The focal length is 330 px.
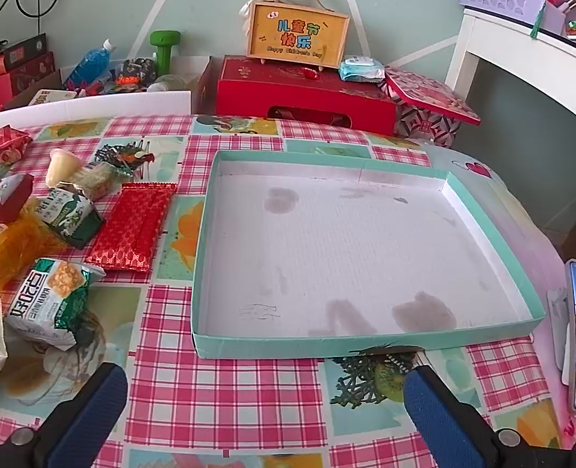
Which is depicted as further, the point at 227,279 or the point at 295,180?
the point at 295,180

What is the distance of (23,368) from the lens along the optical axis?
0.552 feet

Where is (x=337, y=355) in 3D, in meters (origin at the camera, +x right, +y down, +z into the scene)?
(0.035, 0.083, 0.216)

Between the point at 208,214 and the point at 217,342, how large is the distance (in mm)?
136

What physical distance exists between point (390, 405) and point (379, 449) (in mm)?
33

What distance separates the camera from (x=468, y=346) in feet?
0.779

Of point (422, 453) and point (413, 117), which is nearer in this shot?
point (422, 453)

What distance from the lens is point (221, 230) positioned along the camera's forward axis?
0.304m

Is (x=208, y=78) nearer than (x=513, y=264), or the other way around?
(x=513, y=264)

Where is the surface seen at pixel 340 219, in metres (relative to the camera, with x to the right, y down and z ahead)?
(0.053, -0.015, 0.337)

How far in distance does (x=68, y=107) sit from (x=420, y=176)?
56.4 cm

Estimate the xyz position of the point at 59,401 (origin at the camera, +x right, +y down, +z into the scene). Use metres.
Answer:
(-0.149, 0.106, 0.159)

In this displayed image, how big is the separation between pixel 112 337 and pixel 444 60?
971 millimetres

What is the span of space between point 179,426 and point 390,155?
0.429 m

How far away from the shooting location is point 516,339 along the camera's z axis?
0.811 ft

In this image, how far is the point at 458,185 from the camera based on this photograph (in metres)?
0.388

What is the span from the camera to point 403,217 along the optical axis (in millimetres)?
356

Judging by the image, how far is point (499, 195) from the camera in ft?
1.503

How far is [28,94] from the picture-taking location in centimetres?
54.1

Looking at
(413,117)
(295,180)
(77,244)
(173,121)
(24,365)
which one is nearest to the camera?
(24,365)

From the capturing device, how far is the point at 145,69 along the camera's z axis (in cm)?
64.9

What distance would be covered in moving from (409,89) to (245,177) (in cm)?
45.4

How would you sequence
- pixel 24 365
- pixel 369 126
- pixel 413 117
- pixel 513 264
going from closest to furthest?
1. pixel 24 365
2. pixel 513 264
3. pixel 369 126
4. pixel 413 117
